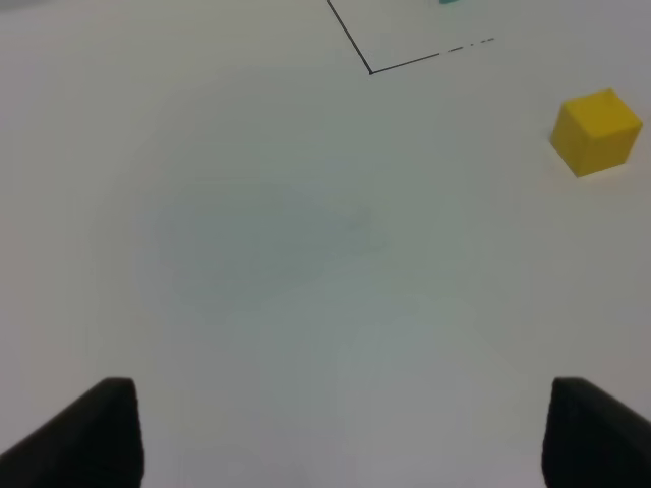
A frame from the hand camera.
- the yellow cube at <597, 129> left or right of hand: right
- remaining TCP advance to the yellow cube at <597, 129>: 30.9 cm
